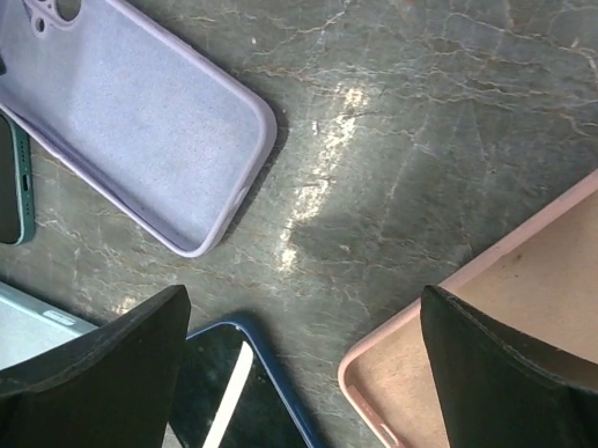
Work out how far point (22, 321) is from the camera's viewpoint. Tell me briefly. About 25.7cm from the camera.
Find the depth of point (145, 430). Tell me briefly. 10.9cm.
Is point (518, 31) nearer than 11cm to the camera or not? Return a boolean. false
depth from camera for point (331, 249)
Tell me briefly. Roughly 18.2cm from the viewpoint.
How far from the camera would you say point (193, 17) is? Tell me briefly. It's roughly 18.5cm from the lens.
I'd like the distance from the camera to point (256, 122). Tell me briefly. Depth: 18.2cm.
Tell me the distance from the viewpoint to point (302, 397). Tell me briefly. About 20.1cm.
